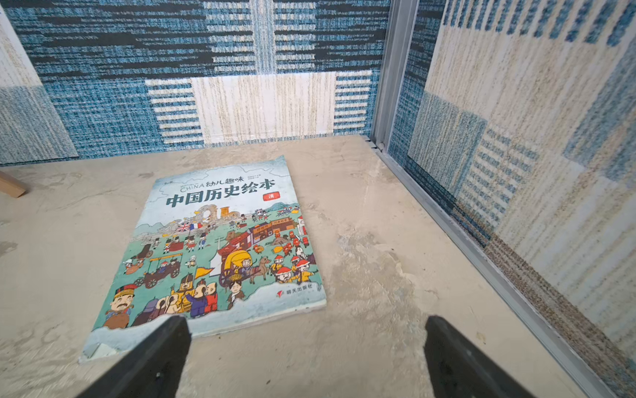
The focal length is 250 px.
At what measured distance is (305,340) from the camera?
0.203 meters

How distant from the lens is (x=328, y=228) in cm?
30.1

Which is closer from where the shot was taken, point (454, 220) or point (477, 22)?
point (477, 22)

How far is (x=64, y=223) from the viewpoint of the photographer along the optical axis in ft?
0.934

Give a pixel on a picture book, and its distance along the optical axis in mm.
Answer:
(217, 247), 263 mm

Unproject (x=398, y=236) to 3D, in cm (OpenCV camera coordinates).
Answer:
(9.3, 4.0, 29.5)

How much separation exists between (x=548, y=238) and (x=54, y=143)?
699 mm

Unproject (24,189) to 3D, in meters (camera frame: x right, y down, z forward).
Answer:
(-0.401, -0.011, 0.317)

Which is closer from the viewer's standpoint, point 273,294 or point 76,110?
point 273,294

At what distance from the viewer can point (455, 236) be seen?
29.6 centimetres

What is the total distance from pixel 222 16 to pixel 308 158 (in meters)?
0.249

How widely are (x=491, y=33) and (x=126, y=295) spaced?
1.471 feet

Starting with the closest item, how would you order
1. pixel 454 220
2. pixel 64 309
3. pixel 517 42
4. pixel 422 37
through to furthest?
pixel 64 309 < pixel 517 42 < pixel 454 220 < pixel 422 37

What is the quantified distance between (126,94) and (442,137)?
50.4 cm

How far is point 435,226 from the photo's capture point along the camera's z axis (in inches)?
12.17

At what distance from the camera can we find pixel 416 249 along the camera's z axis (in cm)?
28.1

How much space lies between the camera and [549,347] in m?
0.212

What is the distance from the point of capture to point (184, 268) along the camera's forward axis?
24.3 centimetres
